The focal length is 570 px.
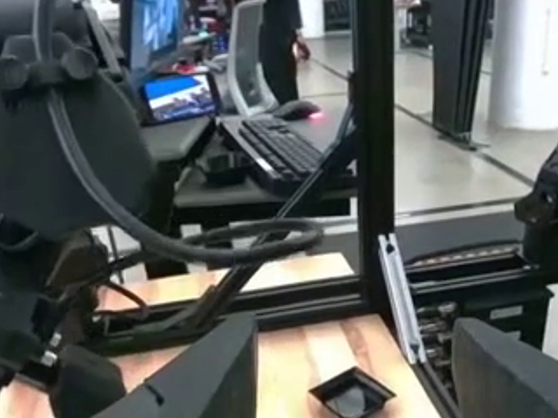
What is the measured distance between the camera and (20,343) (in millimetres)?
232

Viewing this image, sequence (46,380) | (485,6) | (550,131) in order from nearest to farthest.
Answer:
(46,380), (485,6), (550,131)

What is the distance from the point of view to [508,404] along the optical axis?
0.259ft

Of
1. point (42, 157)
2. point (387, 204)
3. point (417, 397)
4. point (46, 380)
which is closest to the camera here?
point (42, 157)

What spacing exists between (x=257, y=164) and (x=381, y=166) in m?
0.394

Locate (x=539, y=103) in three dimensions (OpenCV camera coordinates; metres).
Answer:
(1.836, -0.740, 3.912)

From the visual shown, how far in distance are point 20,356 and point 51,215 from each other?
0.200ft

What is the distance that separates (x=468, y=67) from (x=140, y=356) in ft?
11.760

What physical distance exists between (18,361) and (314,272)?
58.7cm

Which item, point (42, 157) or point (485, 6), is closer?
point (42, 157)

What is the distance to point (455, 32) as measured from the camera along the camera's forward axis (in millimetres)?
3659

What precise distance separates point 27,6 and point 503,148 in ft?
13.229

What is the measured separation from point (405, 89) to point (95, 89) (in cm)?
504.3

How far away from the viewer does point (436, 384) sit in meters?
0.564

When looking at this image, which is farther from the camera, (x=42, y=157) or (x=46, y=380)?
(x=46, y=380)

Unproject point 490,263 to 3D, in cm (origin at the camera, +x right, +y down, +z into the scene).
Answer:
(29.1, 7.6, 75.6)

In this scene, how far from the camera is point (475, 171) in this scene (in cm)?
356.6

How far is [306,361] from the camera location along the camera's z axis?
624 millimetres

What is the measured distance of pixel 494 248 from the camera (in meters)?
0.791

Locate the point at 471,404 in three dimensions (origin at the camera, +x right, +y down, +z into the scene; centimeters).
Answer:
(3.3, 3.3, 9.2)

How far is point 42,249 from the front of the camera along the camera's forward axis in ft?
0.820

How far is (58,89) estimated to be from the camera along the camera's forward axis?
0.724 ft

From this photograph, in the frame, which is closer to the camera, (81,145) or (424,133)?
(81,145)
